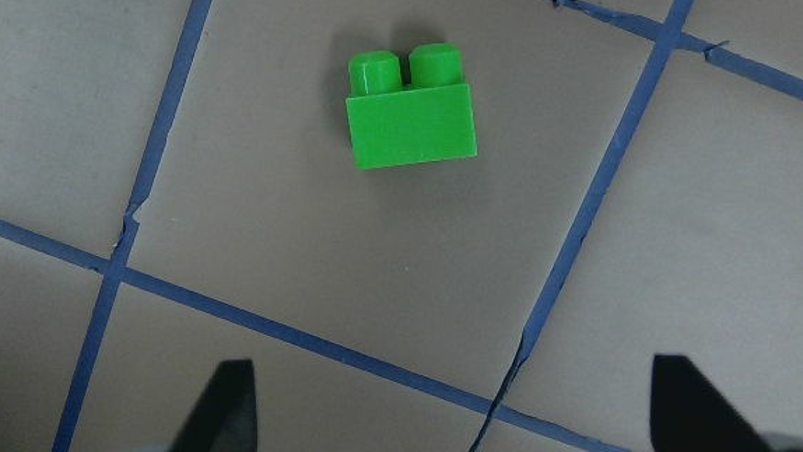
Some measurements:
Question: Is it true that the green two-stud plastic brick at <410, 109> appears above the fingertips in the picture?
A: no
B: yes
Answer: B

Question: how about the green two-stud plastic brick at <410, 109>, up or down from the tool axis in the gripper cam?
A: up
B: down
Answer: A

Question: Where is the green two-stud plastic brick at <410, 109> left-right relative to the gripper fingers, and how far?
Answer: Left by 0.9 cm.

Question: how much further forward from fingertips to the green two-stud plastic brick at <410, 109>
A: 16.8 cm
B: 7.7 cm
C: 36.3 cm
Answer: A

